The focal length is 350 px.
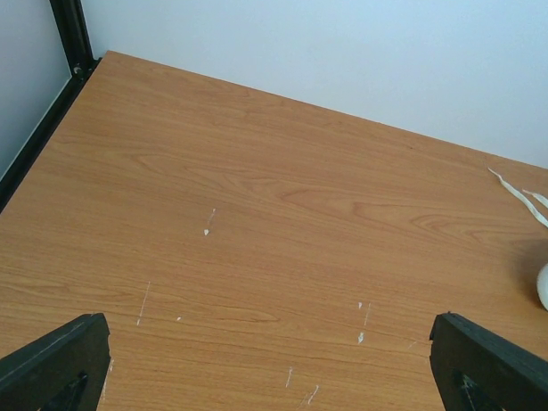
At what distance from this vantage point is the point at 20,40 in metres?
0.43

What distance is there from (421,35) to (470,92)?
140 mm

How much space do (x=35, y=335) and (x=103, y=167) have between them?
207mm

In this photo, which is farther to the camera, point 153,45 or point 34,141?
point 153,45

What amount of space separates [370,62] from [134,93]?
0.36 meters

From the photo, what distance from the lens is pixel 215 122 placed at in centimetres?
52.7

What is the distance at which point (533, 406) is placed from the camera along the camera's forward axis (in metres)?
0.06

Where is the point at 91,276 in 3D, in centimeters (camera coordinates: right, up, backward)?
(-19.3, -7.5, -36.1)

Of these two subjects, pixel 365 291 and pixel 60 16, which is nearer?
pixel 365 291

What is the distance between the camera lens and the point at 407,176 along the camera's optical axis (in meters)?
0.57

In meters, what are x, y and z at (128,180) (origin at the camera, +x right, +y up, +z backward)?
(-0.183, 0.031, -0.435)

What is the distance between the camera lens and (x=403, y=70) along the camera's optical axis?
0.54m

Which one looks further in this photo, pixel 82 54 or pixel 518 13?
pixel 82 54

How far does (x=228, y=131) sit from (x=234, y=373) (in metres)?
0.33

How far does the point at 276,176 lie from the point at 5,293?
340mm

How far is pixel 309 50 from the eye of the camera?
1.733 ft

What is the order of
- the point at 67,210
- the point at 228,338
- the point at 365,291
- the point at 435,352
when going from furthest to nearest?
1. the point at 365,291
2. the point at 67,210
3. the point at 228,338
4. the point at 435,352

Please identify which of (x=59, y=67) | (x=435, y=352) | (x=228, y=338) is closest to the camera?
(x=435, y=352)

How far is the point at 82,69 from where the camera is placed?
1.838 ft

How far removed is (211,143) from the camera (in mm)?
503

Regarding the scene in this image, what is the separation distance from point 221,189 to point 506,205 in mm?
480

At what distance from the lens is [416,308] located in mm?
439

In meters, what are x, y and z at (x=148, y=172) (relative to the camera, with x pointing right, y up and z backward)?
(-0.163, 0.043, -0.449)
